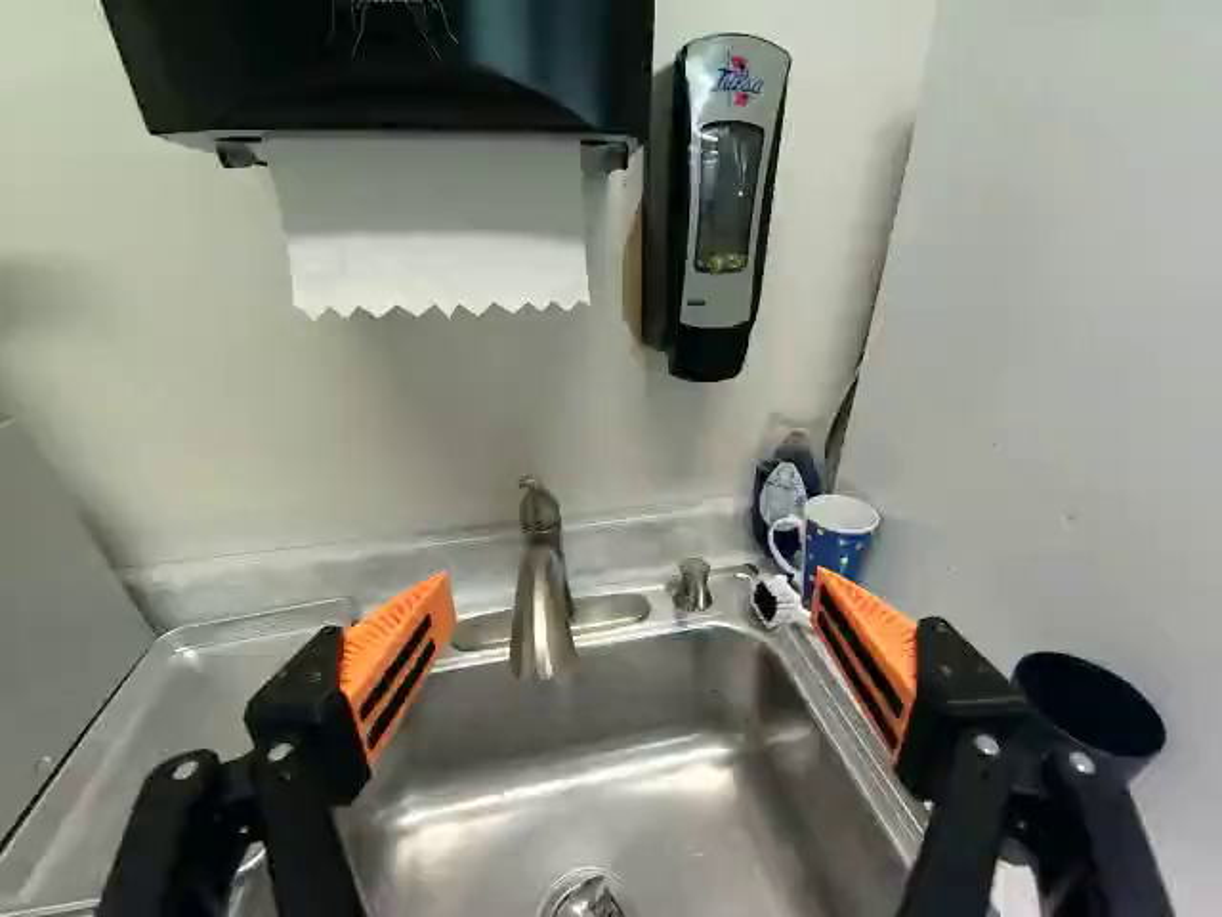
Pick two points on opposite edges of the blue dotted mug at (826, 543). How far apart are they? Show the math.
Physical span: about 14.1 cm
Edges: (783, 571), (875, 512)
Span in pixels = sqrt((875 - 783)^2 + (571 - 512)^2) = 109 px
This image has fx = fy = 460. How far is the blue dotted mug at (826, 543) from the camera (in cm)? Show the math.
Distance = focal length * physical span / span in pixels = 460 * 14.1 / 109 = 59.5 cm
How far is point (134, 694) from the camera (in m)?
0.488
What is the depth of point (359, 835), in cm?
51.2
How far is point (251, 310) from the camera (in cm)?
46.1
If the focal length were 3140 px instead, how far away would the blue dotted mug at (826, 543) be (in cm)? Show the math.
Distance = focal length * physical span / span in pixels = 3140 * 14.1 / 109 = 406.2 cm
